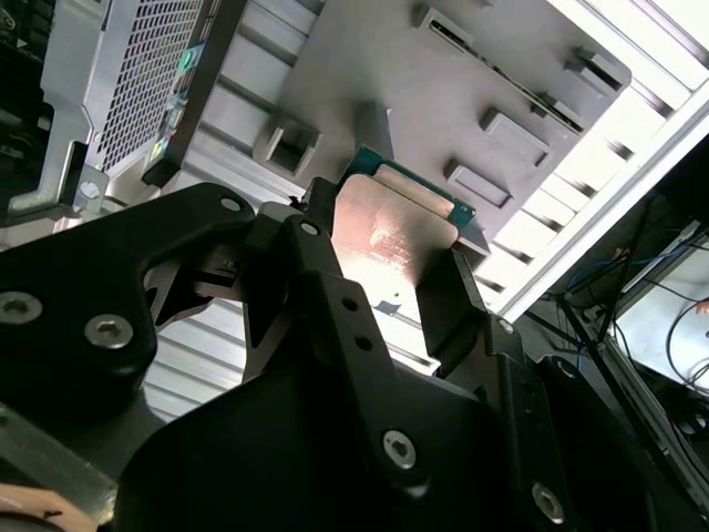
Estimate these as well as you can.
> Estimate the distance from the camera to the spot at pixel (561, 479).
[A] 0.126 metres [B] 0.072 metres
B
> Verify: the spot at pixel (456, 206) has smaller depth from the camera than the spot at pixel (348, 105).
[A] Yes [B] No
A
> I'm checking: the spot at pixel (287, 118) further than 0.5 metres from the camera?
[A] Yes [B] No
B
